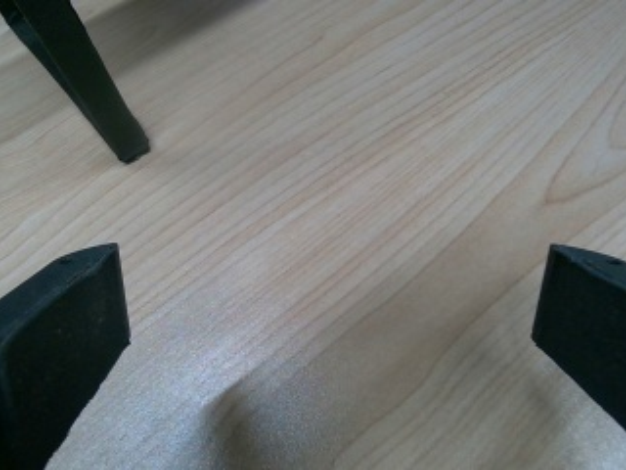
[request] The point at x=566, y=388 to the point at x=509, y=185, how far, in cm?
[reply] 9.6 centimeters
[request] The point at x=102, y=220 to the point at x=169, y=382, how far, in cm?
[reply] 10.7 centimeters
[request] The point at x=296, y=196 to the point at x=607, y=337, how far, in cm?
[reply] 16.0 centimeters
[request] Please compare the point at x=509, y=185 and the point at x=169, y=382 and say which is nearer to the camera.
[reply] The point at x=169, y=382
